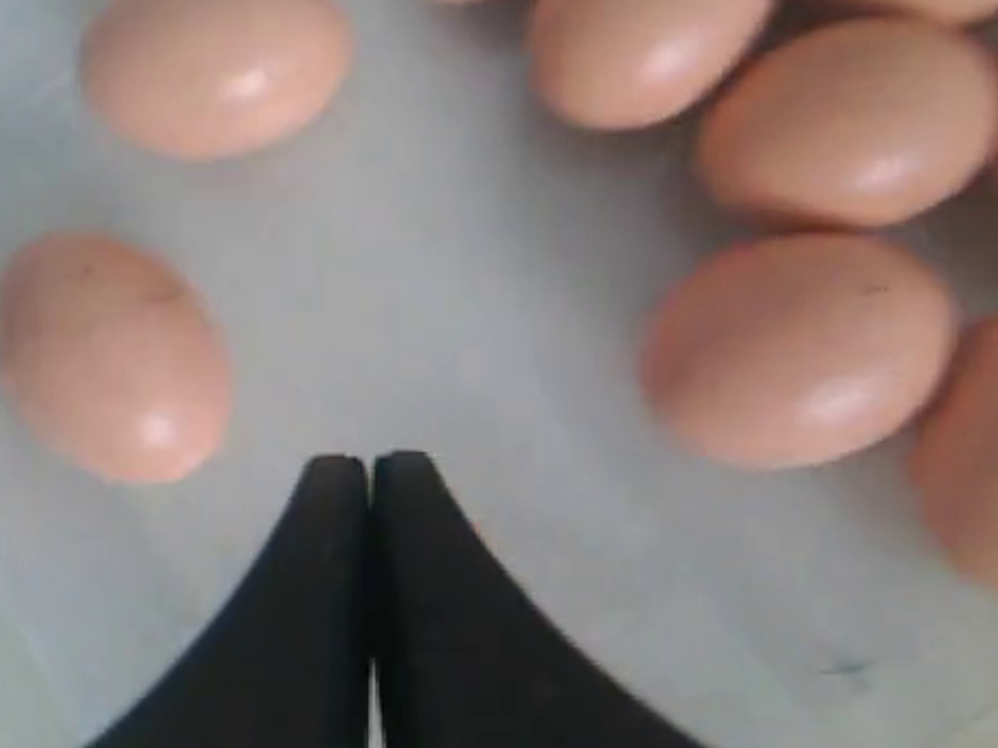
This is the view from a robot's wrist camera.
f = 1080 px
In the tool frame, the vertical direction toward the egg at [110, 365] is down.
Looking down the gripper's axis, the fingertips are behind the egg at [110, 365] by 3.3 inches.
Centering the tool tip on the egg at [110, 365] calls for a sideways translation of 1.8 inches to the left.
